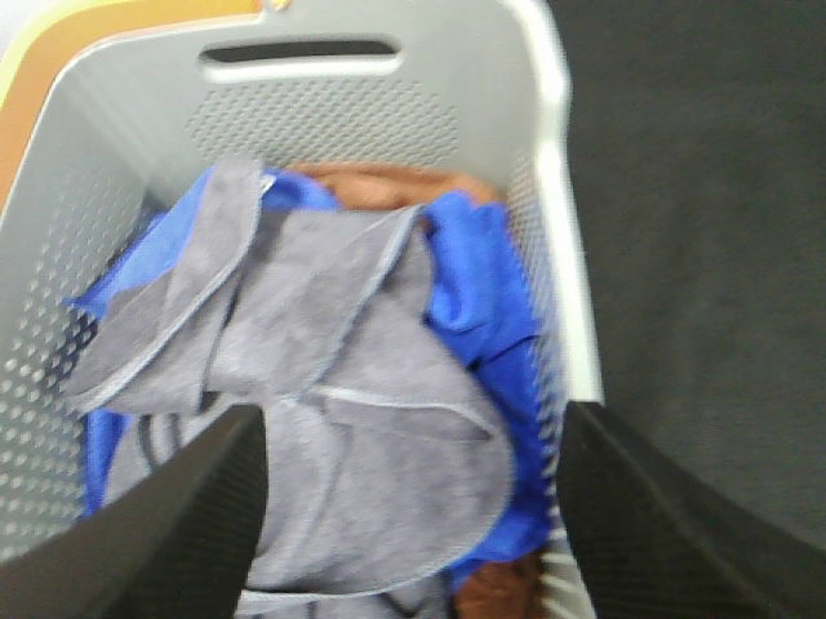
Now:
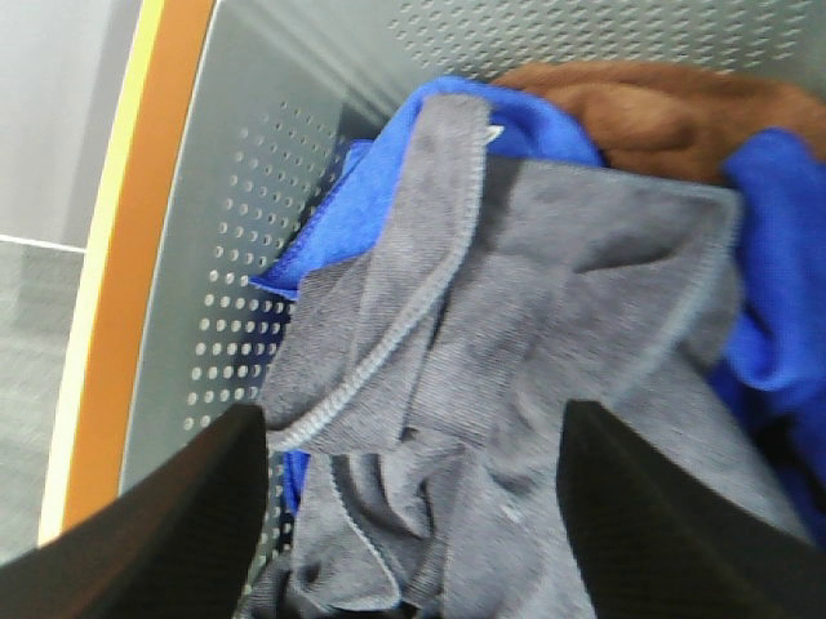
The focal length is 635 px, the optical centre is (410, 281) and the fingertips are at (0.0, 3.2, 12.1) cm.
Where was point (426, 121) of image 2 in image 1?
[218, 172]
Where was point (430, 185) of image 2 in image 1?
[221, 213]
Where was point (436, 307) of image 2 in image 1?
[228, 295]
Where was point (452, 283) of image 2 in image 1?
[241, 281]
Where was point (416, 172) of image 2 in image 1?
[210, 207]
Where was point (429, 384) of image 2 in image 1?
[224, 351]
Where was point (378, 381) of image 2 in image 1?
[181, 348]
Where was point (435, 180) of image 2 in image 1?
[225, 210]
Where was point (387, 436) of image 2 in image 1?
[189, 392]
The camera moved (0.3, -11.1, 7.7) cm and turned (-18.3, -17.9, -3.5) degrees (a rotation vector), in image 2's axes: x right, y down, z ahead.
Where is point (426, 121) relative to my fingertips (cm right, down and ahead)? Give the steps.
Same point in image 1: (218, 172)
Lens distortion: small
Without the rotation = (218, 172) rotated by (18.3, 17.9, 3.5) degrees = (428, -55)
Shift in y = -55 - 121 = -176 px
Pixels from centre = -55 - 281 = -336 px
Depth = (focal length * move down - pixels from centre * move ahead) / shift = (635 * (-11.1) - (-336) * 7.7) / (-176) = (-7048.5 - (-2587.2)) / (-176) = -4461.3 / (-176) = 25.3 cm
Right of the camera = (x - centre x) * depth / focal length = (426 - 410) * 25.3 / 635 = 0.6 cm
Down from the camera = (y - centre y) * depth / focal length = (121 - 281) * 25.3 / 635 = -6.4 cm
Offset = (right, down, depth) - fingertips = (0.6, -6.4, 25.3) - (0.0, 3.2, 12.1) = (0.6, -9.6, 13.2) cm
Between the fingers? no
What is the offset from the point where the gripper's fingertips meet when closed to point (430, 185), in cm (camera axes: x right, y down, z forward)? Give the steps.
Same point in image 1: (221, 213)
Lens distortion: small
Without the rotation = (221, 213) rotated by (18.3, 17.9, 3.5) degrees = (430, -7)
Shift in y = -7 - 185 = -192 px
Pixels from centre = -7 - 281 = -288 px
Depth = (focal length * move down - pixels from centre * move ahead) / shift = (635 * (-11.1) - (-288) * 7.7) / (-192) = (-7048.5 - (-2217.6)) / (-192) = -4830.9 / (-192) = 25.2 cm
Right of the camera = (x - centre x) * depth / focal length = (430 - 410) * 25.2 / 635 = 0.8 cm
Down from the camera = (y - centre y) * depth / focal length = (185 - 281) * 25.2 / 635 = -3.8 cm
Offset = (right, down, depth) - fingertips = (0.8, -3.8, 25.2) - (0.0, 3.2, 12.1) = (0.8, -7.0, 13.1) cm
Between the fingers? no
